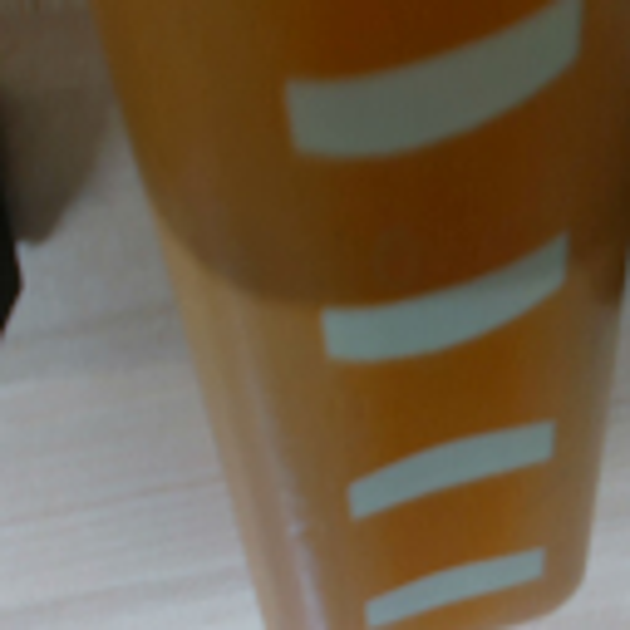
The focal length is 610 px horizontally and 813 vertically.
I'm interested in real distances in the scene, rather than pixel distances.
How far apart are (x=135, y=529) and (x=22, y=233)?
0.138 feet

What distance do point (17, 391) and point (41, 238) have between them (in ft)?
0.06

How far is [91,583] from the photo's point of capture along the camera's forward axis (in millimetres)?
103

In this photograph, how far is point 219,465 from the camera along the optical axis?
9.4 cm

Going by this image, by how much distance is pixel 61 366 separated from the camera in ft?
0.27

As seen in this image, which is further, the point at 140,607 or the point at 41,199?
the point at 140,607

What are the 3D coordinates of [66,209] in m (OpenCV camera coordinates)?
(-0.029, -0.009, 0.072)

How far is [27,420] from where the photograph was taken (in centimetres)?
8.6

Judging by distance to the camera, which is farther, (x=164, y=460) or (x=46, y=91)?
(x=164, y=460)

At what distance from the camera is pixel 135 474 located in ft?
0.30

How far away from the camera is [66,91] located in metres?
0.07

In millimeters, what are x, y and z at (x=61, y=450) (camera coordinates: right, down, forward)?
(-37, 15, 89)

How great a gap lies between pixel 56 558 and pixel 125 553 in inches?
0.43

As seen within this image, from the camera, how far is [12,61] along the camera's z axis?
64 mm

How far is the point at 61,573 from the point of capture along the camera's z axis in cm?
10.2

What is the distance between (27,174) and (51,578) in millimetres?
56

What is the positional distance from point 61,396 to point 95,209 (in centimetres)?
2.4

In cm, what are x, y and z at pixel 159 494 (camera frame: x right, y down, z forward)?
(-2.4, 2.1, 9.5)

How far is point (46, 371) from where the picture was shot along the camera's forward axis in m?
0.08

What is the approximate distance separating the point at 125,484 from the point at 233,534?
1.9 centimetres

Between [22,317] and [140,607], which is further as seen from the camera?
[140,607]
